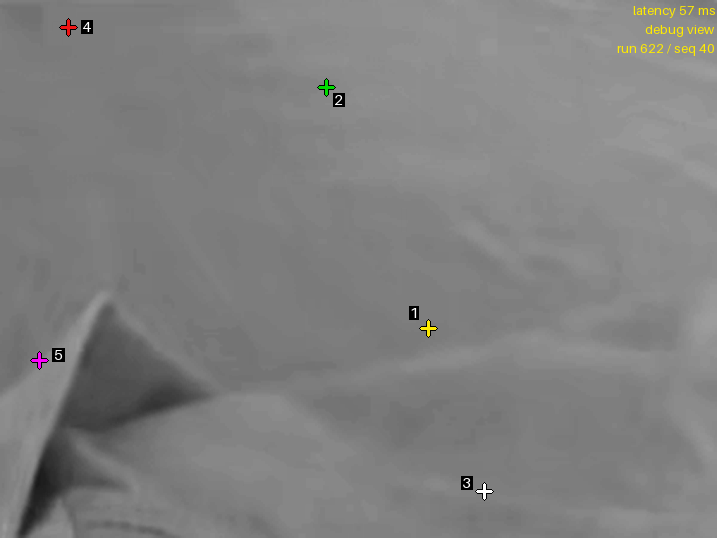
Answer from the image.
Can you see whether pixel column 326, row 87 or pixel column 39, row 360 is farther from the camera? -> pixel column 326, row 87
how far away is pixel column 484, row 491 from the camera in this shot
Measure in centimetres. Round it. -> about 32 cm
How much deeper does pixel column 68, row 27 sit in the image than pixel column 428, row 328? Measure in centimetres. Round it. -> about 13 cm
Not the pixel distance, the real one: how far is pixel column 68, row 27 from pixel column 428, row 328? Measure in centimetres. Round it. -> about 20 cm
